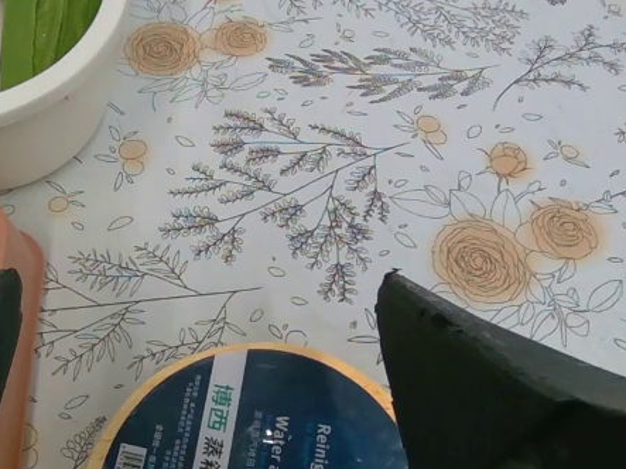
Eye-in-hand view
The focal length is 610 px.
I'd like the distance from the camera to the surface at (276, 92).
about 11.7 inches
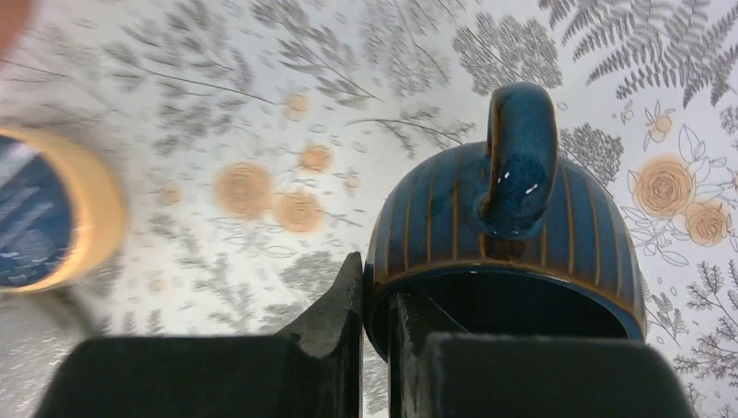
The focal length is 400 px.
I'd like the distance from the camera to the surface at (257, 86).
about 10.5 inches
